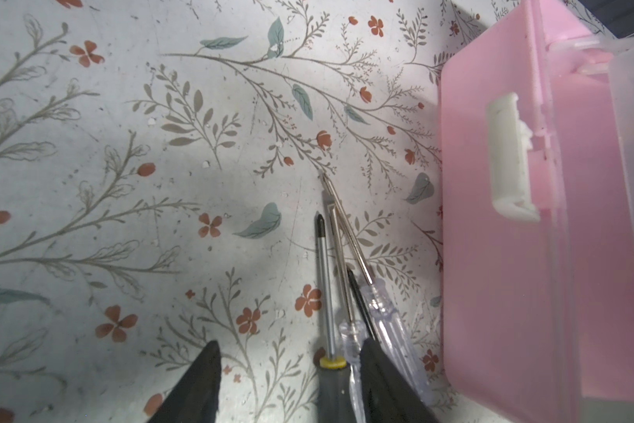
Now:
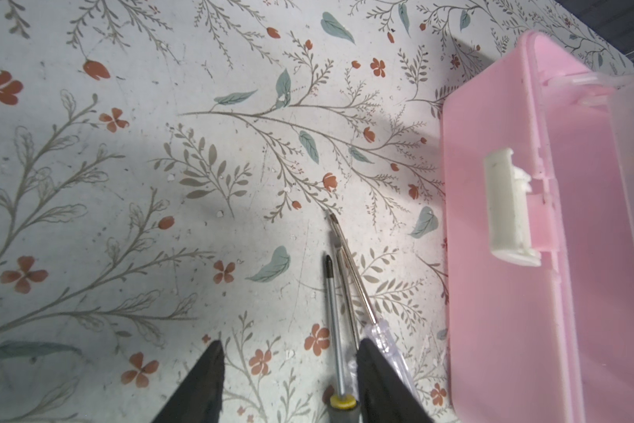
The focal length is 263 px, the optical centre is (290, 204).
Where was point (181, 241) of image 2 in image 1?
[162, 190]
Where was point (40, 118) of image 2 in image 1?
[0, 43]
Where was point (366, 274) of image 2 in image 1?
[361, 237]
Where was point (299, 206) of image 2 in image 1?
[291, 162]
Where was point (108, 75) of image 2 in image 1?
[80, 4]
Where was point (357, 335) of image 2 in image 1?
[350, 299]
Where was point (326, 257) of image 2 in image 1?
[318, 217]
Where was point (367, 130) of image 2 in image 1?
[363, 90]
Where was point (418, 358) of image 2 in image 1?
[411, 324]
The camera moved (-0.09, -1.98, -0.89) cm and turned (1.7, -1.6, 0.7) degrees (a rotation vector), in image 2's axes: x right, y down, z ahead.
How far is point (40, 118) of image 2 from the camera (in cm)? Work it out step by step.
In image 1: (0, 43)
Lens distortion: small, but non-square pixels can throw off triangulation
Depth by eye ≈ 12.3 cm
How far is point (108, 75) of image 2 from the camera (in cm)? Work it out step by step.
In image 1: (80, 4)
Lens distortion: small, but non-square pixels can throw off triangulation
Depth by eye ≈ 13.8 cm
